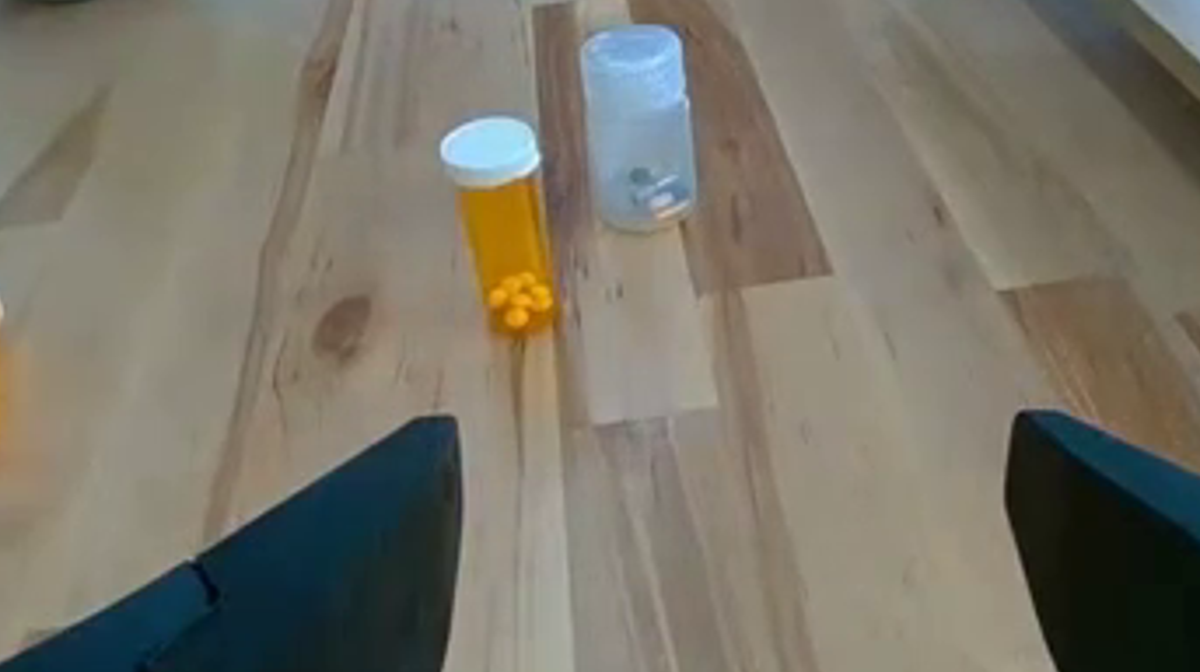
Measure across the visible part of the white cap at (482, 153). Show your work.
Physical size: about 2.7 cm
Edges: (442, 162), (538, 143)
Size in pixels = sqrt((538 - 442)^2 + (162 - 143)^2) = 98 px
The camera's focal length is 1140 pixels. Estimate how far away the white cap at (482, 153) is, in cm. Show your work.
Distance from the camera = focal length * physical size / size in pixels = 1140 * 2.7 / 98 = 31.4 cm
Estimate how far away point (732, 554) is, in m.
0.271
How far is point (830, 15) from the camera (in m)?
0.495
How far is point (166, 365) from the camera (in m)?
0.348
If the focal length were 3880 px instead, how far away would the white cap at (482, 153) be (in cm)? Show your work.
Distance from the camera = focal length * physical size / size in pixels = 3880 * 2.7 / 98 = 106.9 cm
